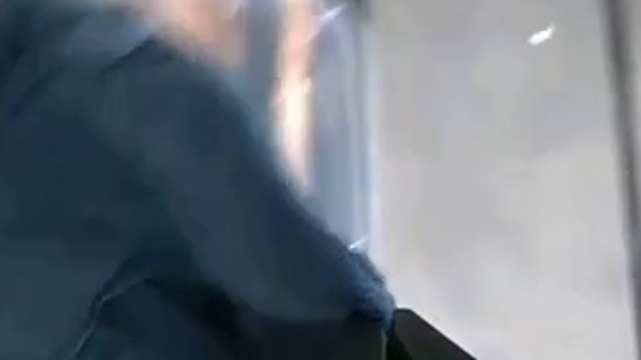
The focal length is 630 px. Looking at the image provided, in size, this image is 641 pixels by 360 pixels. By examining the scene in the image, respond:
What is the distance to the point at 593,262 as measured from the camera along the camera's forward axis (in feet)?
5.143

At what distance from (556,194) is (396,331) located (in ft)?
5.239

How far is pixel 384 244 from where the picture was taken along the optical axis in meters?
1.345

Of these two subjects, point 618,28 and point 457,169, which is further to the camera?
point 618,28

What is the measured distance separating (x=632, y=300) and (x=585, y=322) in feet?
0.581

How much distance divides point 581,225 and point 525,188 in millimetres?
192

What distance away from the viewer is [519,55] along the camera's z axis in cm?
164.3

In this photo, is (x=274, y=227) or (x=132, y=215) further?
(x=132, y=215)

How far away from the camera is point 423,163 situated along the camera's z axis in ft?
4.714

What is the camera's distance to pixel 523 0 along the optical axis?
1.698 metres

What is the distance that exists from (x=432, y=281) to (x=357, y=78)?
1.171 meters

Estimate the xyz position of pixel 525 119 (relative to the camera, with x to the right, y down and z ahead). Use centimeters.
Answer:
(52.3, -15.3, 159.7)

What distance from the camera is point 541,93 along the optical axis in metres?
1.640

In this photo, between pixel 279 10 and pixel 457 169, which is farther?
pixel 457 169

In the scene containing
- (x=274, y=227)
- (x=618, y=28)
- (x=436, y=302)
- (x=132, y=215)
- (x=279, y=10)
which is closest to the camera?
(x=274, y=227)

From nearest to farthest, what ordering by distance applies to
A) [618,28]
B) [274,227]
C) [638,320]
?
1. [274,227]
2. [638,320]
3. [618,28]

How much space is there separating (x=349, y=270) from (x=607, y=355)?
163.5 cm

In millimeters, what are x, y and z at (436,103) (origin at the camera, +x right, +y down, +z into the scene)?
(276, -179, 1497)

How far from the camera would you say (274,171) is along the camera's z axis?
114 mm

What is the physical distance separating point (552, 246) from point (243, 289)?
153.5 centimetres

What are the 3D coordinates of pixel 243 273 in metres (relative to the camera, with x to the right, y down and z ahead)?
(-0.015, 0.018, 0.119)

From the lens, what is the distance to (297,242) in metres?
0.111

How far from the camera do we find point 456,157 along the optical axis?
147.8cm
